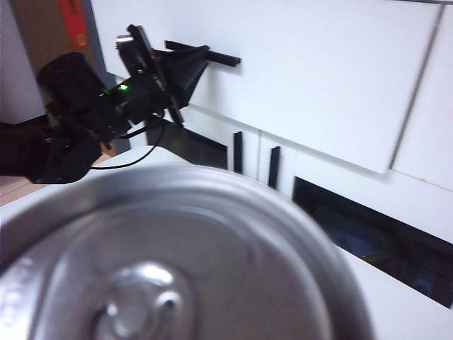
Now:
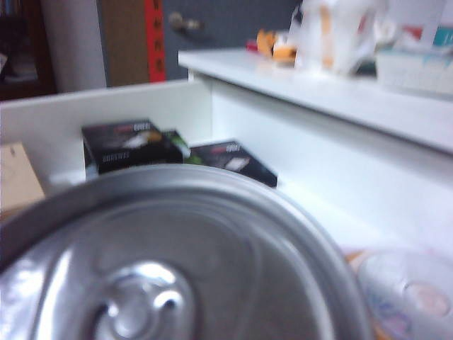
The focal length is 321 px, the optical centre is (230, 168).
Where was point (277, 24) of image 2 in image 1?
out of view
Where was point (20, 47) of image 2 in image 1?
out of view
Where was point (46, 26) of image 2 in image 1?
out of view
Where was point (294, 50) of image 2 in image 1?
out of view
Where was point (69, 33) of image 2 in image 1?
out of view
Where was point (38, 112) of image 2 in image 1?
out of view
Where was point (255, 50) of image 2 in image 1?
out of view
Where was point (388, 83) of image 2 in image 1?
out of view
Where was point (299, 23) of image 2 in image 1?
out of view
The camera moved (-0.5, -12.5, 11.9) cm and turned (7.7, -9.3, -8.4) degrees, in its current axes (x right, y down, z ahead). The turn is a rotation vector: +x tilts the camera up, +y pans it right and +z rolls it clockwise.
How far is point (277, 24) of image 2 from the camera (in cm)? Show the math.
In image 1: out of view, so can't triangulate
Depth ≈ 112.2 cm
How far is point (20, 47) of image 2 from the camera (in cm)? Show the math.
In image 1: out of view, so can't triangulate
Depth ≈ 166.8 cm
